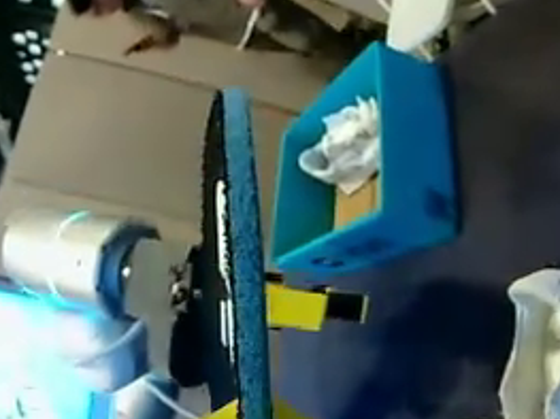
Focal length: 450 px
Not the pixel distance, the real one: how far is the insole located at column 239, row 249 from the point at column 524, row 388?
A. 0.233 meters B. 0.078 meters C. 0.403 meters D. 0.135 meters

C

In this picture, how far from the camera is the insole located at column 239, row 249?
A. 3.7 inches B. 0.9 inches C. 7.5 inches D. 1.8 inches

A

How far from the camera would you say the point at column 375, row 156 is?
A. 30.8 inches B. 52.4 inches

A

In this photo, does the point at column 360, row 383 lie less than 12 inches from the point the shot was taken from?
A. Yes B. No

B

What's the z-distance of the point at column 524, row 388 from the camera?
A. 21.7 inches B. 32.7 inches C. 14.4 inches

C

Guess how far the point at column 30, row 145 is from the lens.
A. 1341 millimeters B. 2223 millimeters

B

